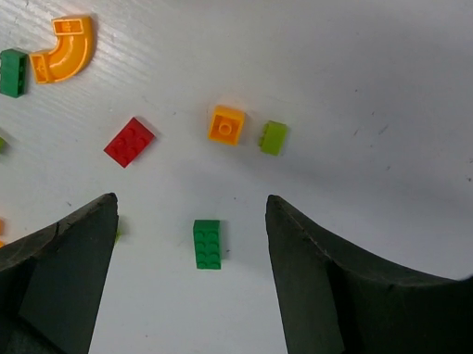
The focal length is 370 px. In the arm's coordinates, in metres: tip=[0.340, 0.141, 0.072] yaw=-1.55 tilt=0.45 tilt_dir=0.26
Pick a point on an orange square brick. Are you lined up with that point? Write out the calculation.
Orange square brick: at (227, 122)
Going straight down, the gripper lands at: (207, 144)
Error right in the picture ≈ 0.011 m
Error up in the picture ≈ 0.017 m
Picture right, in the arm's axes = (cos(yaw), sin(yaw)) = (cos(-1.55), sin(-1.55)) = (0.021, -1.000)
Picture up, in the arm's axes = (-sin(yaw), cos(yaw)) = (1.000, 0.021)
Move = error right × picture right + error up × picture up = 0.011 × (0.021, -1.000) + 0.017 × (1.000, 0.021) = (0.017, -0.011) m
Target = tip + move = (0.340, 0.141) + (0.017, -0.011) = (0.357, 0.130) m
Distance to move = √(0.017² + (-0.011)²) = 0.02025 m
Lined up (within 0.02 m)? 0.02025 ≥ 0.02, so no
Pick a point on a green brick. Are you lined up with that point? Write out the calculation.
Green brick: at (207, 229)
Going straight down, the gripper lands at: (207, 144)
Error right in the picture ≈ 0.000 m
Error up in the picture ≈ -0.053 m
Picture right, in the arm's axes = (cos(yaw), sin(yaw)) = (cos(-1.55), sin(-1.55)) = (0.021, -1.000)
Picture up, in the arm's axes = (-sin(yaw), cos(yaw)) = (1.000, 0.021)
Move = error right × picture right + error up × picture up = 0.000 × (0.021, -1.000) + (-0.053) × (1.000, 0.021) = (-0.053, -0.001) m
Target = tip + move = (0.340, 0.141) + (-0.053, -0.001) = (0.287, 0.140) m
Distance to move = √((-0.053)² + (-0.001)²) = 0.053 m
Lined up (within 0.02 m)? 0.053 ≥ 0.02, so no
